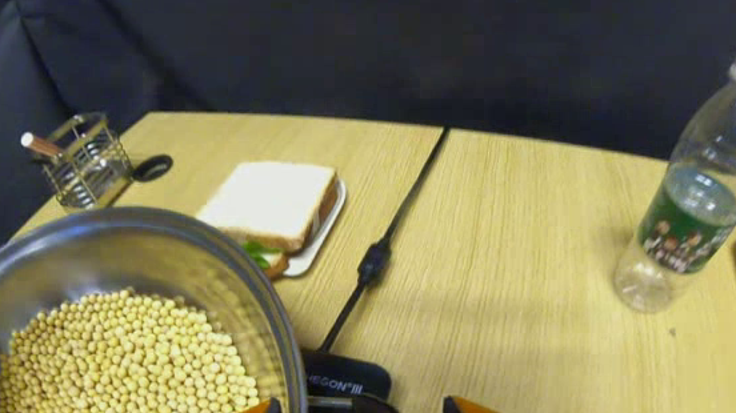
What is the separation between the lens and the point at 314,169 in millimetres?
383

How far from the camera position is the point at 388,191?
414 mm

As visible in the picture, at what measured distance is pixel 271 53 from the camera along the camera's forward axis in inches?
21.32

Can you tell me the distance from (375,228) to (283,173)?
0.099 metres

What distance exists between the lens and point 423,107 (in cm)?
54.7

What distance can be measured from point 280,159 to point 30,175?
54.1 centimetres

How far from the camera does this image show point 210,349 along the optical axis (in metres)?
0.202

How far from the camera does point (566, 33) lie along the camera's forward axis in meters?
0.407

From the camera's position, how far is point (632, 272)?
10.79 inches

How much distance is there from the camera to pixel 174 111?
0.677m

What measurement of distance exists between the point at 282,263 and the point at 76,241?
160 millimetres

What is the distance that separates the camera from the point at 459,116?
1.777ft

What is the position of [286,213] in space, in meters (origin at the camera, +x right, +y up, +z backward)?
(-0.063, -0.006, -0.328)

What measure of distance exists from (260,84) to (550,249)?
0.466m

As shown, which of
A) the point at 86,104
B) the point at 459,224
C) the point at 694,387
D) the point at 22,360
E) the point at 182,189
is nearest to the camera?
the point at 22,360

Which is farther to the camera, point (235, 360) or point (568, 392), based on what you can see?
point (568, 392)

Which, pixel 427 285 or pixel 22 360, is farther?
pixel 427 285

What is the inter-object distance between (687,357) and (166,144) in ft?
2.116

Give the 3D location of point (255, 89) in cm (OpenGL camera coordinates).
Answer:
(-16.5, 19.8, -60.0)

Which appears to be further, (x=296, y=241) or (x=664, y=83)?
(x=664, y=83)

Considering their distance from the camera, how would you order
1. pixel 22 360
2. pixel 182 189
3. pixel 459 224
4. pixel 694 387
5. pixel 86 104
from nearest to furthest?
pixel 22 360 → pixel 694 387 → pixel 459 224 → pixel 182 189 → pixel 86 104

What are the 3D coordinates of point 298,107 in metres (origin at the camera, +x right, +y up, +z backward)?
(-0.101, 0.166, -0.607)

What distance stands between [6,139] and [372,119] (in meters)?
0.647
